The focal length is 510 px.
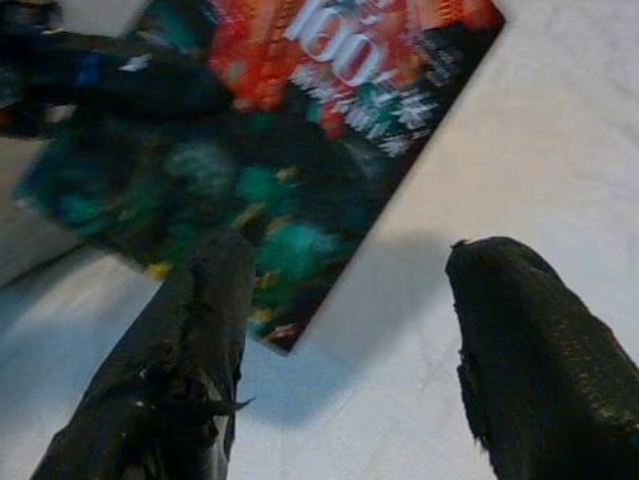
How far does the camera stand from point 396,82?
0.243 metres

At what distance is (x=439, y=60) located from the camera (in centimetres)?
24.5

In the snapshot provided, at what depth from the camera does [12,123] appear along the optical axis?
0.197m

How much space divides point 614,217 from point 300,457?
0.318 meters

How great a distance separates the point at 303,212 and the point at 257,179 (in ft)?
0.088

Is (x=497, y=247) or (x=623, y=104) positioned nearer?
(x=497, y=247)

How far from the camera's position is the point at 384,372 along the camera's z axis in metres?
0.318

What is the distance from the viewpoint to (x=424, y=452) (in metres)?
0.283

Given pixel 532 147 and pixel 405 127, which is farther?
pixel 532 147

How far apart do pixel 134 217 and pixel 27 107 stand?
0.062m

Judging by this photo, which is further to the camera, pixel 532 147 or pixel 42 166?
pixel 532 147

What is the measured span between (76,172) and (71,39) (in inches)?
2.24

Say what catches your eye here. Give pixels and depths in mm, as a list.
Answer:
- book cover [290,81]: 233 mm

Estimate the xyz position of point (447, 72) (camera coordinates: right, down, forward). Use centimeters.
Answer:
(6.2, -8.1, 24.7)

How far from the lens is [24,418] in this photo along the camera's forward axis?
323mm

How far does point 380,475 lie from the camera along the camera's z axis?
0.902ft

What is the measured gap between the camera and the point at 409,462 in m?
0.279

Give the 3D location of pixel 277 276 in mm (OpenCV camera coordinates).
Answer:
(-20, 18, 252)
